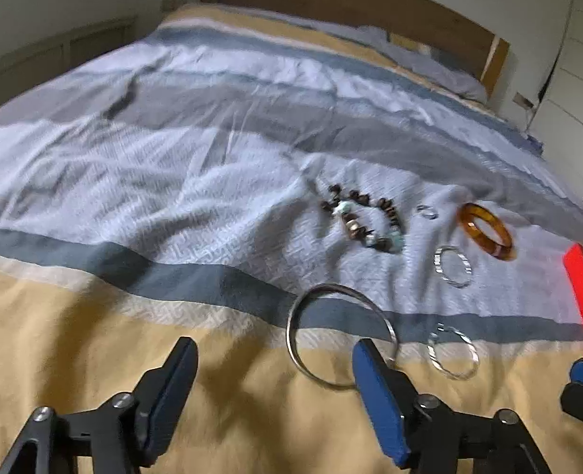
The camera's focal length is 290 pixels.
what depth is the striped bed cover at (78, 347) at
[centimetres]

11.1 centimetres

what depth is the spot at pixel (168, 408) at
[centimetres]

7.3 centimetres

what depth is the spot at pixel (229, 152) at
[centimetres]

26.2 centimetres

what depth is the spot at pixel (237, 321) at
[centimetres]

14.4 centimetres

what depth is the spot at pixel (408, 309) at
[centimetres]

18.1 centimetres

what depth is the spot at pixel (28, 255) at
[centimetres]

13.6 centimetres

